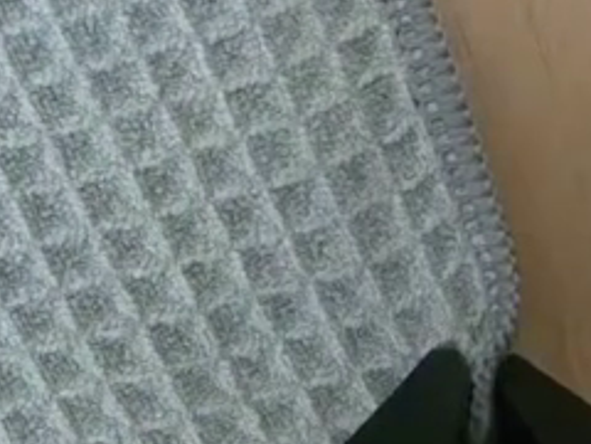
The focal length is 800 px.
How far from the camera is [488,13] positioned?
3.99 inches

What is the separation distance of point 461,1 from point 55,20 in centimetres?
5.2

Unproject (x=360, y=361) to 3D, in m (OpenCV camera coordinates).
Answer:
(0.009, 0.019, 0.108)

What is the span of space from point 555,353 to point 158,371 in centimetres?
5.5

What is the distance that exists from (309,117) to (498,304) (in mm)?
35

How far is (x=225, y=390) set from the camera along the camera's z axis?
0.364 ft

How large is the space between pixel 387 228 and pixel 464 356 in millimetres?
20

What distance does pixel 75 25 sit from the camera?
10.7 centimetres

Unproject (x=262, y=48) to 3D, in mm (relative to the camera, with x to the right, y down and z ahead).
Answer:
(-4, -22, 105)

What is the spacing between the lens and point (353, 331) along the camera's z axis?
0.11 meters

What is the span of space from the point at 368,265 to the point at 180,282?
0.083ft

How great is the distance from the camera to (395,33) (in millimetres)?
102

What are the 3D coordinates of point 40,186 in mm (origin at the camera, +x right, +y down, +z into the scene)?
(-33, -5, 110)

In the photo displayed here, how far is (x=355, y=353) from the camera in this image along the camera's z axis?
0.355 feet

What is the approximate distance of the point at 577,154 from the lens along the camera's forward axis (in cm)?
10.2

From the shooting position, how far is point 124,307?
0.11 m

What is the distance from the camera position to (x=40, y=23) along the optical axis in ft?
0.35
